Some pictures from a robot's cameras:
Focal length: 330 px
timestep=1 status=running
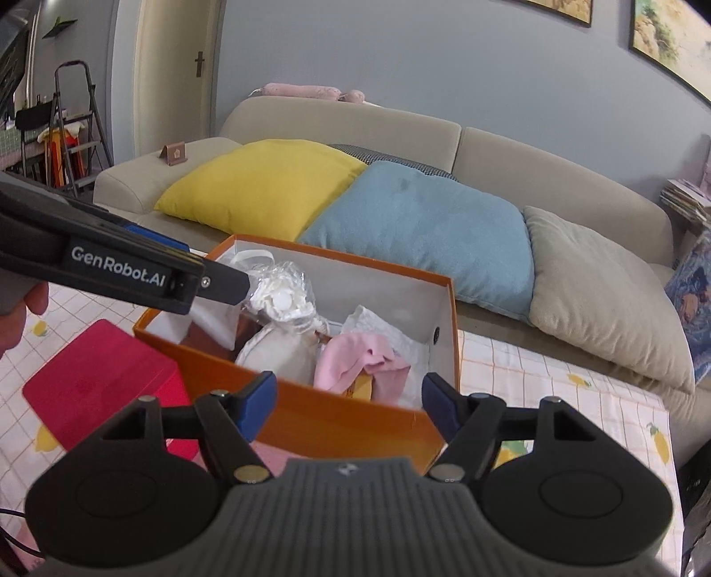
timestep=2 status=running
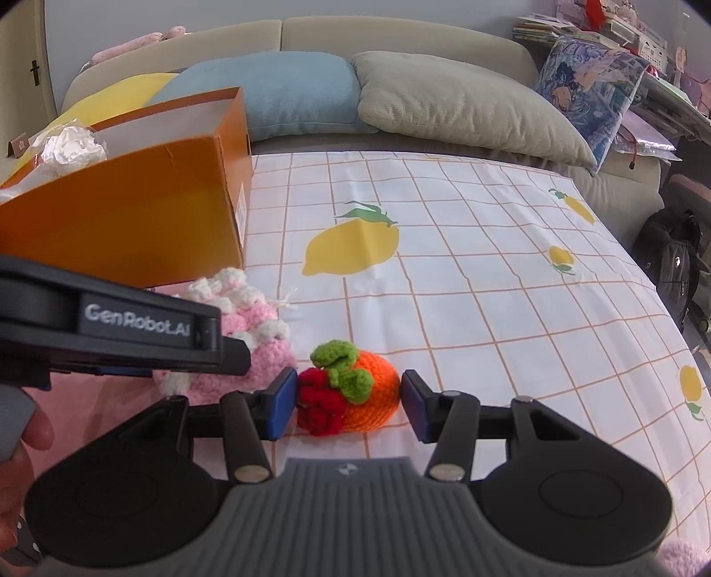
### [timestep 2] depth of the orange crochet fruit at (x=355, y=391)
Around 12.7 centimetres.

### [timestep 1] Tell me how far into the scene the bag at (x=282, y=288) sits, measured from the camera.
31.4 centimetres.

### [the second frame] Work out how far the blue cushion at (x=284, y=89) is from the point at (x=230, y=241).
About 34.1 centimetres, straight-line.

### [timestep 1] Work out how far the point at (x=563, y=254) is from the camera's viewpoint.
Close to 51.9 centimetres.

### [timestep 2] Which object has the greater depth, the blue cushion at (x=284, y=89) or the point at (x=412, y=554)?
The blue cushion at (x=284, y=89), it's more distant.

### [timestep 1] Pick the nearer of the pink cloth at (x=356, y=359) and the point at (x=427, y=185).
Looks like the pink cloth at (x=356, y=359).

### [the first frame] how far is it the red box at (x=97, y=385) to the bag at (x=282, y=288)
About 19.1 centimetres apart.

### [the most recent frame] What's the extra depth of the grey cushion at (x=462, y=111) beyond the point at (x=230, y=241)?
19.4 centimetres behind.

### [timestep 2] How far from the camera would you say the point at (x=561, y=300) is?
Depth: 23.8 centimetres.

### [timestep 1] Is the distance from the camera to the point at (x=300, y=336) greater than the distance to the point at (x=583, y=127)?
Nope.

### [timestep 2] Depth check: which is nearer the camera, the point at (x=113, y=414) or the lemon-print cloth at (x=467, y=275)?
The point at (x=113, y=414) sits closer.

